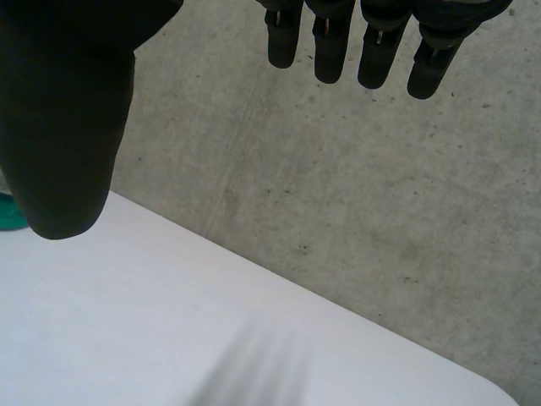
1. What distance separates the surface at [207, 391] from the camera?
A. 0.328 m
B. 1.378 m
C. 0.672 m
A.
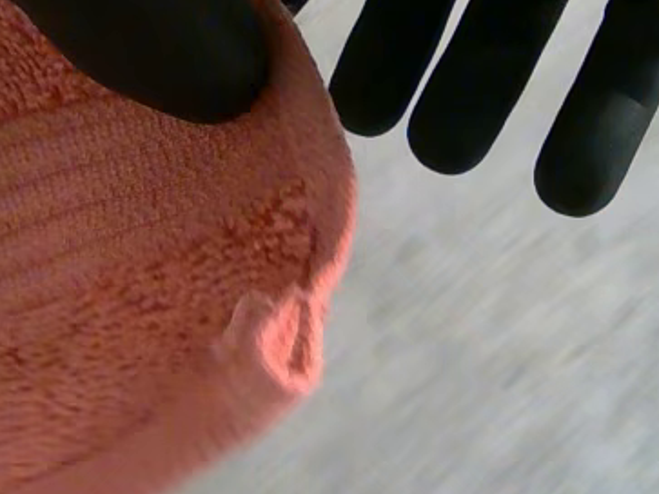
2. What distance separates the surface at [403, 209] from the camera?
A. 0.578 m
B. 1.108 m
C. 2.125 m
A.
